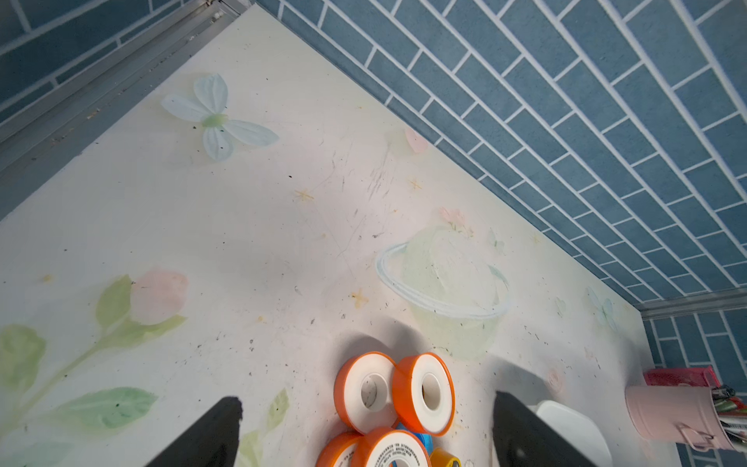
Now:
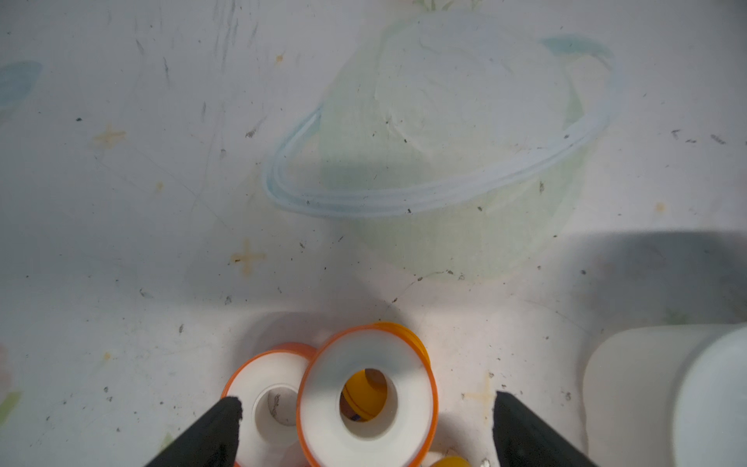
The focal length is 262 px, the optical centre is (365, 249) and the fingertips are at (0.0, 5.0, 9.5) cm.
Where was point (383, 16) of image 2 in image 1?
[437, 220]
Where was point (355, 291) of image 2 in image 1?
[406, 341]
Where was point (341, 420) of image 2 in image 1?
[422, 396]
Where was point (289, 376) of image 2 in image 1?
[382, 370]
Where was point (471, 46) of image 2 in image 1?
[466, 253]
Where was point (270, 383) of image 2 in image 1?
[373, 371]
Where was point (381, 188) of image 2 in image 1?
[425, 294]
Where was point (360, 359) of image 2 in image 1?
[430, 370]
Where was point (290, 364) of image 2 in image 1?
[384, 364]
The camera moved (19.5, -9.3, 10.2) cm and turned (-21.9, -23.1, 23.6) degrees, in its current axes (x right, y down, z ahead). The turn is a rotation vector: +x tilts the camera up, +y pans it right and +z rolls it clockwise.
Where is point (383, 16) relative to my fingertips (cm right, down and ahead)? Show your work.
Match in image 1: (437, 220)
Lens distortion: small
Corrected for the turn = (437, 220) rotated by (21.9, 23.1, -23.6) degrees = (544, 20)
Parallax in x = 544 - 383 = 161 px
Pixels from centre = 544 - 365 = 179 px
Depth = (focal length · move right - pixels from centre · move ahead) / parallax = (262 · 19.5 - 179 · 10.2) / 161 = (5109 - 1825.8) / 161 = 3283.2 / 161 = 20.4 cm
Right of the camera ≈ 1.5 cm
Down from the camera ≈ -17.1 cm
Offset = (right, down, depth) - fingertips = (1.5, -17.1, 20.4) - (0.0, 5.0, 9.5) = (1.5, -22.1, 10.9) cm
Between the fingers? no
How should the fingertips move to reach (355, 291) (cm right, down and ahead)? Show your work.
Match in image 1: (406, 341)
Lens distortion: small
Corrected for the turn = (406, 341) rotated by (21.9, 23.1, -23.6) degrees = (540, 195)
Parallax in x = 540 - 355 = 185 px
Pixels from centre = 540 - 365 = 175 px
Depth = (focal length · move right - pixels from centre · move ahead) / parallax = (262 · 19.5 - 175 · 10.2) / 185 = (5109 - 1785) / 185 = 3324 / 185 = 18.0 cm
Right of the camera ≈ -0.7 cm
Down from the camera ≈ 2.7 cm
Offset = (right, down, depth) - fingertips = (-0.7, 2.7, 18.0) - (0.0, 5.0, 9.5) = (-0.7, -2.3, 8.5) cm
Between the fingers? no
